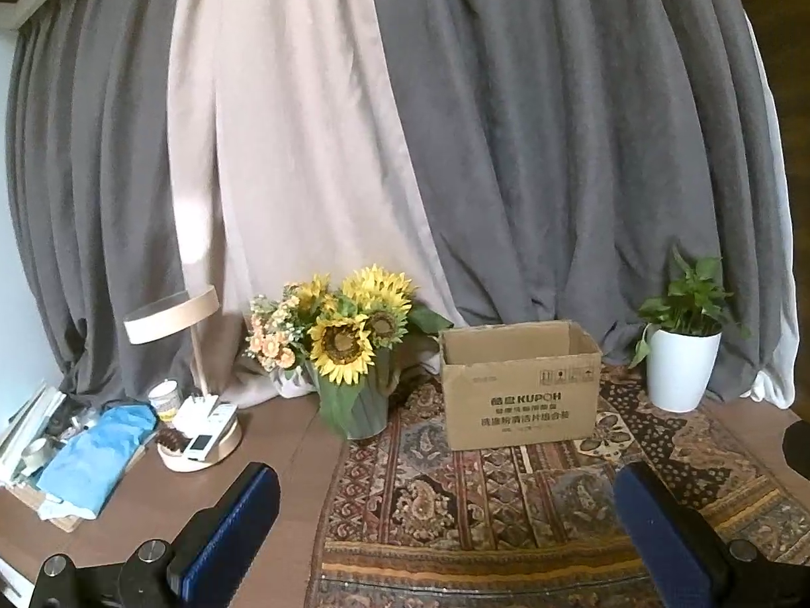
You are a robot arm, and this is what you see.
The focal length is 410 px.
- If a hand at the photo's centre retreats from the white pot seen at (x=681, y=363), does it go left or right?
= left
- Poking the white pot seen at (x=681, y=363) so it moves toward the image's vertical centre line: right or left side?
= right
